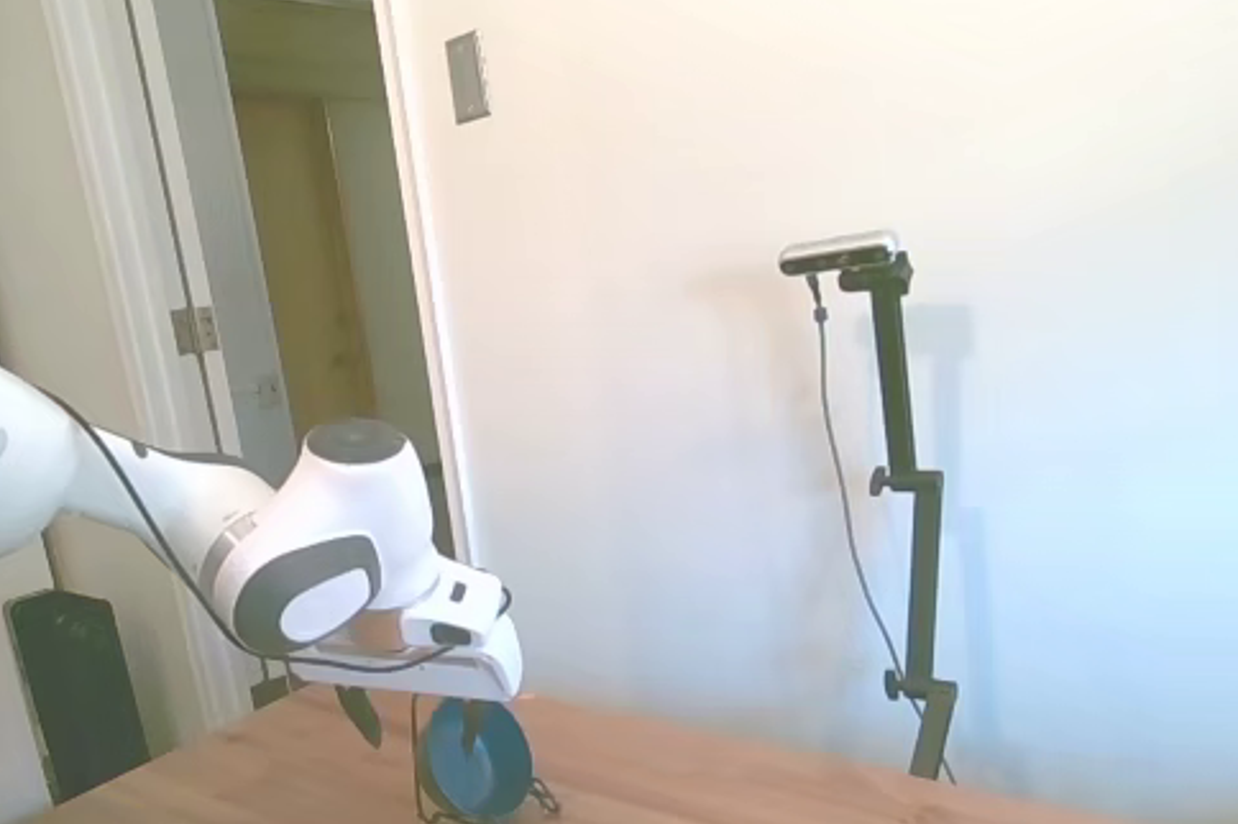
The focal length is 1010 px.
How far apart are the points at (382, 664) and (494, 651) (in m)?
0.106
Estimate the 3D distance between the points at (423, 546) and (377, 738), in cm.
25.5
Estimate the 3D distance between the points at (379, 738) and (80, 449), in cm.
40.6
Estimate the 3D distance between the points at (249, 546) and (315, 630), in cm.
7.4
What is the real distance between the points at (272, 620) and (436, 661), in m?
0.189
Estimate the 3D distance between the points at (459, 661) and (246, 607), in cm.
21.1
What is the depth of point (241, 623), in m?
0.668
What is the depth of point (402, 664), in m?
0.830
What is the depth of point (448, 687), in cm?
83.7
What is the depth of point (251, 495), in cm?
71.8
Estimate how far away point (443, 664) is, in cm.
82.0
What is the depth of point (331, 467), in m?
0.680
